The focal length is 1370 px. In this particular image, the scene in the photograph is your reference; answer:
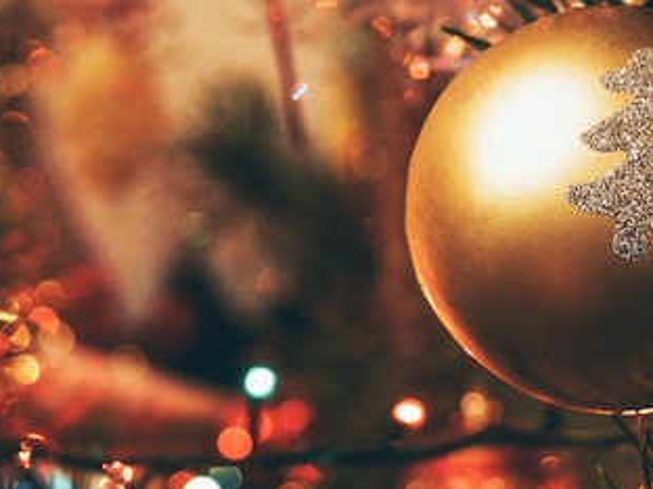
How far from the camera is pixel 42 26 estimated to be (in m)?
1.04

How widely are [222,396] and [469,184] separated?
26.0 inches

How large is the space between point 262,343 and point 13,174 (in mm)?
209

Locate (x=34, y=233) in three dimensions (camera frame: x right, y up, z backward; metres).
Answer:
(-0.15, 0.01, -0.70)

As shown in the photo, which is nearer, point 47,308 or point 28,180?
point 47,308

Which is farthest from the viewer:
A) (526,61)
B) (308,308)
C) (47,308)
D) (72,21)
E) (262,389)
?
(72,21)

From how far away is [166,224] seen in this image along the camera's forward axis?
4.07 ft

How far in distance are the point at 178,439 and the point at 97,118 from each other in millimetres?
415

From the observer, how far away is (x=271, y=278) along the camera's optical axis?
1059 millimetres

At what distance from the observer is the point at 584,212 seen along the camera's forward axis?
26 cm

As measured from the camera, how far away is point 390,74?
664 millimetres

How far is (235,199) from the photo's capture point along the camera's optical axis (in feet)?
3.42

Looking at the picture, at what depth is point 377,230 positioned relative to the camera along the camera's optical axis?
854 mm

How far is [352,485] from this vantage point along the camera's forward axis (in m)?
0.70

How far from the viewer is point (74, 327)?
99 cm

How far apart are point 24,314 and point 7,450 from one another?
17 centimetres

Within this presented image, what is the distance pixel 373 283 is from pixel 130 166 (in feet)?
0.95

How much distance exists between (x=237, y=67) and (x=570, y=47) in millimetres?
981

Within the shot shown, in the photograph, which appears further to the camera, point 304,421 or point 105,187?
point 105,187

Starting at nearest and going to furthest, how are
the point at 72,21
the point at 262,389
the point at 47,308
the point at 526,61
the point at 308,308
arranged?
the point at 526,61, the point at 262,389, the point at 47,308, the point at 308,308, the point at 72,21

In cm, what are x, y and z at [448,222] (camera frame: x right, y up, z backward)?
(2, 0, -27)

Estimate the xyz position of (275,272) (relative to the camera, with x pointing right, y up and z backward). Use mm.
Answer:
(-40, -22, -1054)

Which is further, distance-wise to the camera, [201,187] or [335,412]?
[201,187]
